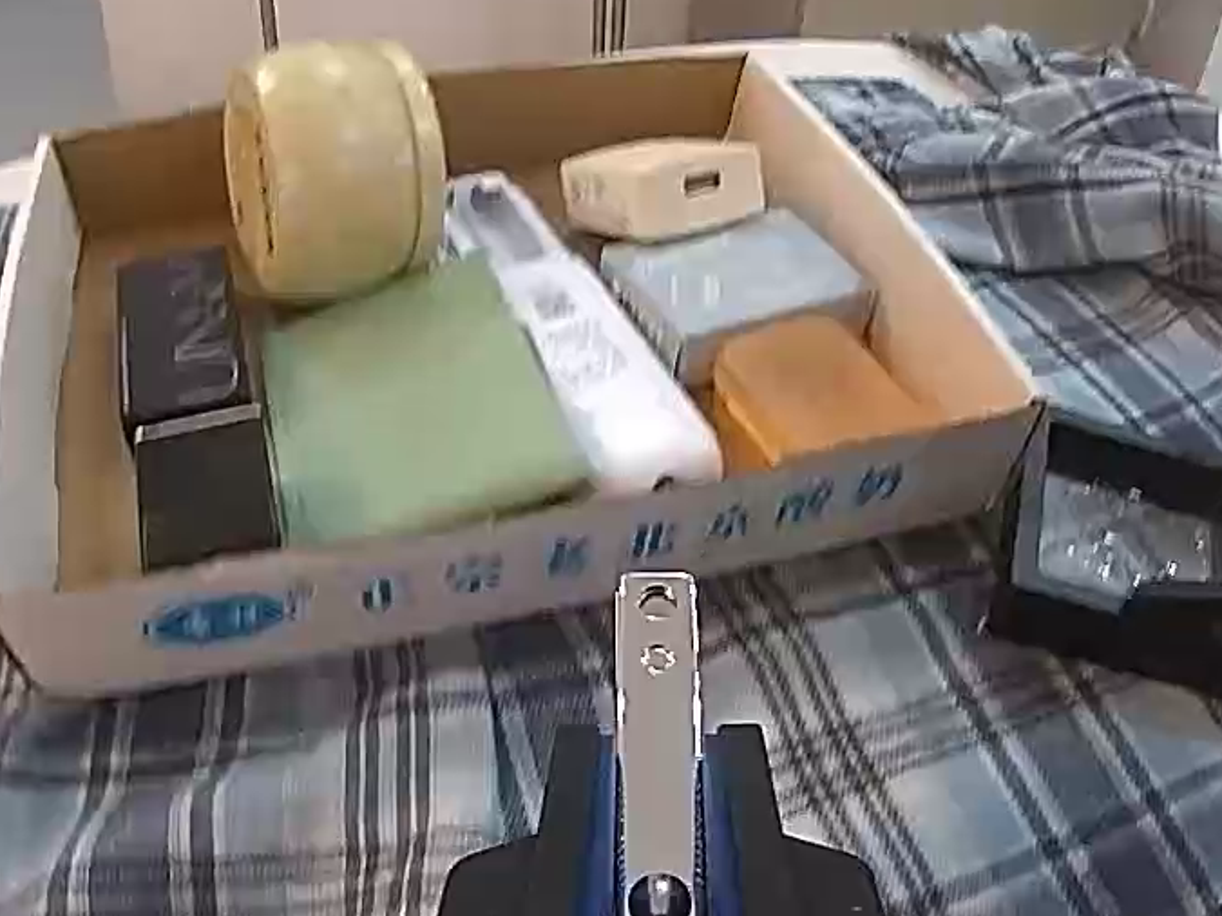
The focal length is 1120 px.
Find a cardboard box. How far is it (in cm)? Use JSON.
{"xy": [67, 600], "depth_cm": 19.2}
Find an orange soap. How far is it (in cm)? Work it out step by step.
Location: (801, 386)
Endpoints: (708, 410), (883, 367)
Span in the image = √((883 − 708)² + (410 − 367)²) = 180 px
Actual span ≈ 4.8 cm
Distance from the camera = focal length × actual span ÷ span in the image = 1120 × 4.8 ÷ 180 = 29.9 cm
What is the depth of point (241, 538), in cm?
21.4
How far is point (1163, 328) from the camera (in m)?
0.350
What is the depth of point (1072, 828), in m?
0.218
